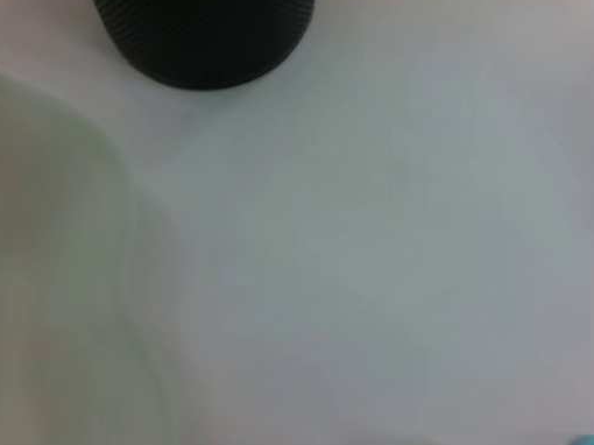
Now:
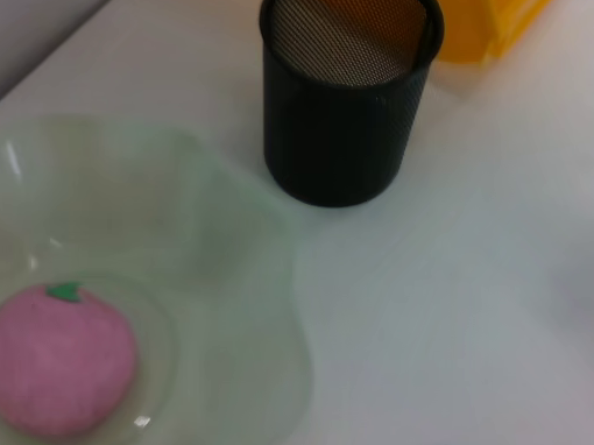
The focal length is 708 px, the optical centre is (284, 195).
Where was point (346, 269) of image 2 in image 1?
[248, 183]
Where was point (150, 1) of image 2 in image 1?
out of view
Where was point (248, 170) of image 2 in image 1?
[86, 44]
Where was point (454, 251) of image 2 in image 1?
[404, 132]
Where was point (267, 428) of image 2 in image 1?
out of view
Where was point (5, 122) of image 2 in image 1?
out of view
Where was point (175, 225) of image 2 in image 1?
out of view
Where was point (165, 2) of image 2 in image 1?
out of view
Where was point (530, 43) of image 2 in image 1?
out of view
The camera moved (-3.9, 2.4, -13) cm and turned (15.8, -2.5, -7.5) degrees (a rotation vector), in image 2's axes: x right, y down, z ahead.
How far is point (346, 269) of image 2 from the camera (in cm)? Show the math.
Same point in image 1: (248, 183)
Lens distortion: small
Corrected for the turn = (248, 183) rotated by (-15.8, 2.5, 7.5) degrees = (267, 379)
Parallax in y = 379 - 269 = 110 px
Pixels from centre = 379 - 195 = 184 px
Depth = (focal length * move down - pixels from centre * move ahead) / parallax = (708 * 2.4 - 184 * (-13)) / 110 = (1699.2 - (-2392)) / 110 = 4091.2 / 110 = 37.2 cm
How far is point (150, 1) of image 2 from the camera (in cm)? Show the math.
Same point in image 1: out of view, so can't triangulate
Depth by eye ≈ 47.0 cm
